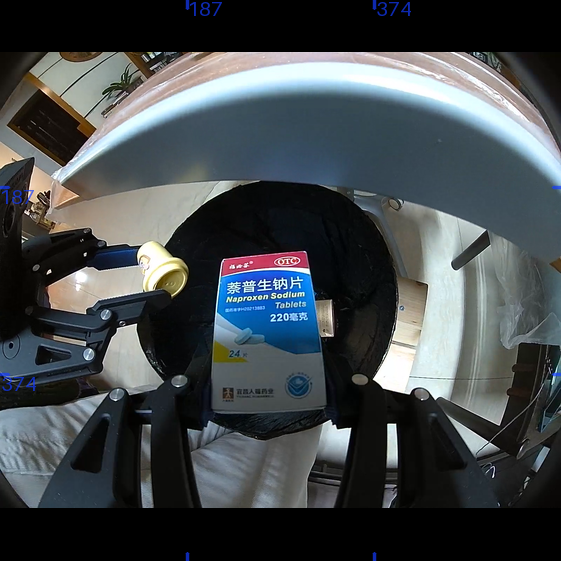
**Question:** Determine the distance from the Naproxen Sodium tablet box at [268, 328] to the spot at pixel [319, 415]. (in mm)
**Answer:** 105

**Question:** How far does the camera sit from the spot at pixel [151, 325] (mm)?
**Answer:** 189

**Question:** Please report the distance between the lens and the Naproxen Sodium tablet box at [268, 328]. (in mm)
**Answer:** 77

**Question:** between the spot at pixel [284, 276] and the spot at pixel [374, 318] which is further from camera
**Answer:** spot at pixel [374, 318]

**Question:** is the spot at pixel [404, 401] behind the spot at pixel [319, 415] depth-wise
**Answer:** no

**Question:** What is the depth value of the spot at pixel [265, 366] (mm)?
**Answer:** 72

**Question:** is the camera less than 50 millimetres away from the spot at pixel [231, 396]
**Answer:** no

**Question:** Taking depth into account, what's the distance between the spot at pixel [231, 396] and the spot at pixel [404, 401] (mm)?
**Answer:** 65

